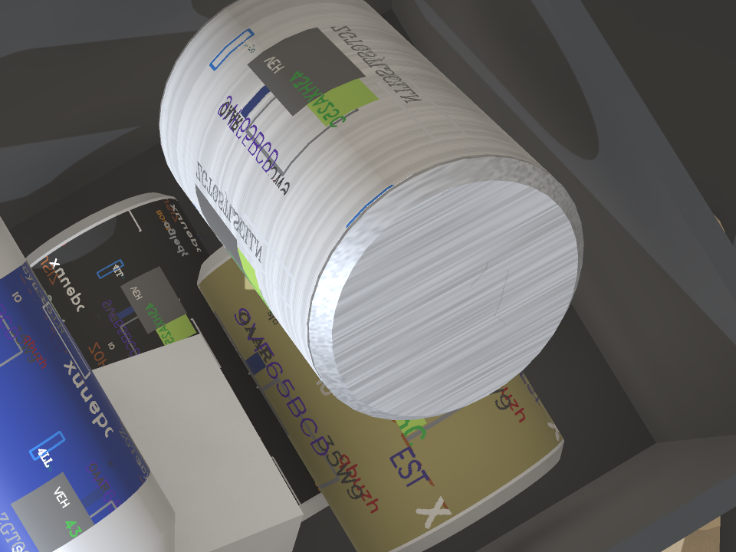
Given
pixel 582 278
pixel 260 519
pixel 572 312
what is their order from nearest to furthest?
pixel 260 519
pixel 582 278
pixel 572 312

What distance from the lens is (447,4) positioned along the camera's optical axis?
528mm

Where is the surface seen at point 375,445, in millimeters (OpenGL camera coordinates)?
(2, -50, -503)

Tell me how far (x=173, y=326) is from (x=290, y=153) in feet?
0.525

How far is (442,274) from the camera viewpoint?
0.395 m

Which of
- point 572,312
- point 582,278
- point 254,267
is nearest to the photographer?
point 254,267

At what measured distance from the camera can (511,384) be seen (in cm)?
51.7

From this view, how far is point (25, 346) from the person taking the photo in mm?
413

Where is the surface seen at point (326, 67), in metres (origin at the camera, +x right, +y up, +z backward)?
(-0.010, 0.052, -0.422)

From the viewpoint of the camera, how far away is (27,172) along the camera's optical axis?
565mm

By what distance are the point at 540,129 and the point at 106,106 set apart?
5.60 inches

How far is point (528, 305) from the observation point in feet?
1.356

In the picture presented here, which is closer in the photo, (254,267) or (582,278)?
(254,267)

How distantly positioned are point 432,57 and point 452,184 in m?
0.233

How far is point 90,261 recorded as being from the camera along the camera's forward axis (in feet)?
1.817

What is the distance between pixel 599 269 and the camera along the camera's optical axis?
53.4cm

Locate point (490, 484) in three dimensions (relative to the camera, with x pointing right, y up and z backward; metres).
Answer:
(0.036, -0.062, -0.501)

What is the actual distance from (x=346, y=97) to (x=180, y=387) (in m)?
0.122

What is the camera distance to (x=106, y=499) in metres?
0.418

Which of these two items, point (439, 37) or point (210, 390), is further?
point (439, 37)

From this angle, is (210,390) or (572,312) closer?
(210,390)

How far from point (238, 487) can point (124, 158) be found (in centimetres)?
18.3
